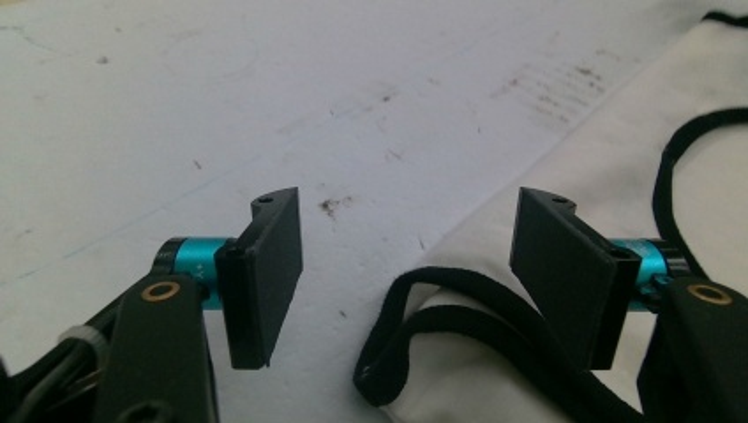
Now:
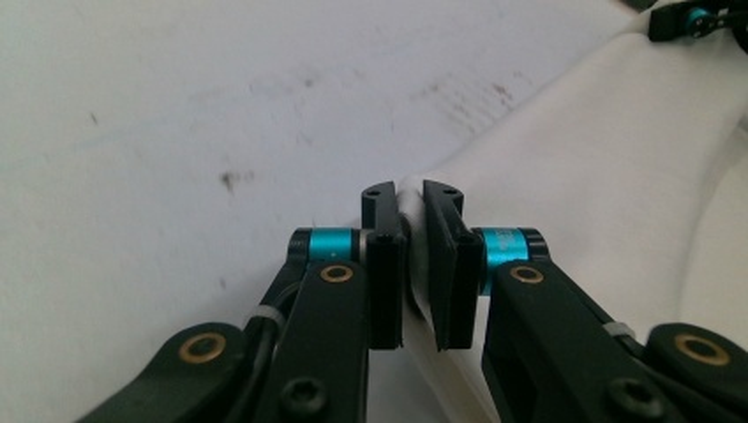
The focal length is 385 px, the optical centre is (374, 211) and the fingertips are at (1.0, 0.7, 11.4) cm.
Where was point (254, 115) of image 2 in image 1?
[340, 138]
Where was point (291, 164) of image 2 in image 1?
[386, 183]
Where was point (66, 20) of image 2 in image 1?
[160, 78]
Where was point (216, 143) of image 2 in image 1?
[309, 172]
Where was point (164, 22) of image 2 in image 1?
[242, 64]
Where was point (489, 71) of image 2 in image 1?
[568, 54]
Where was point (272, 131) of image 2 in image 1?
[360, 151]
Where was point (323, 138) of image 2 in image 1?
[412, 151]
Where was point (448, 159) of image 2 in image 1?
[546, 155]
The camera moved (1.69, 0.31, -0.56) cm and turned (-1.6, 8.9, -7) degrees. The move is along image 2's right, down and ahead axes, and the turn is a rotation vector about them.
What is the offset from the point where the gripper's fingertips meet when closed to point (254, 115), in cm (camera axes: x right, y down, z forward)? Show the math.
Match in image 1: (340, 138)
Lens distortion: small
With the camera's turn undone = (340, 138) rotated by (1.6, -8.9, 7) degrees = (288, 117)
Disparity in x = 288 - 254 = 34 px
Pixels from centre = 288 - 374 = -86 px
Depth = (focal length * move right - pixels from centre * move ahead) / disparity = (385 * 1.69 - (-86) * (-0.56)) / 34 = (650.65 - 48.16) / 34 = 602.49 / 34 = 17.7 cm
Right of the camera = (x - centre x) * depth / focal length = (254 - 374) * 17.7 / 385 = -5.5 cm
Down from the camera = (y - centre y) * depth / focal length = (115 - 211) * 17.7 / 385 = -4.4 cm
Offset = (right, down, depth) - fingertips = (-5.5, -4.4, 17.7) - (1.0, 0.7, 11.4) = (-6.5, -5.1, 6.3) cm
Between the fingers? no
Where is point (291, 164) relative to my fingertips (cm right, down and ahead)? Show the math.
Match in image 1: (386, 183)
Lens distortion: small
With the camera's turn undone = (386, 183) rotated by (1.6, -8.9, 7) degrees = (330, 170)
Disparity in x = 330 - 291 = 39 px
Pixels from centre = 330 - 374 = -44 px
Depth = (focal length * move right - pixels from centre * move ahead) / disparity = (385 * 1.69 - (-44) * (-0.56)) / 39 = (650.65 - 24.64) / 39 = 626.01 / 39 = 16.1 cm
Right of the camera = (x - centre x) * depth / focal length = (291 - 374) * 16.1 / 385 = -3.5 cm
Down from the camera = (y - centre y) * depth / focal length = (164 - 211) * 16.1 / 385 = -2.0 cm
Offset = (right, down, depth) - fingertips = (-3.5, -2.0, 16.1) - (1.0, 0.7, 11.4) = (-4.5, -2.7, 4.7) cm
Between the fingers? no
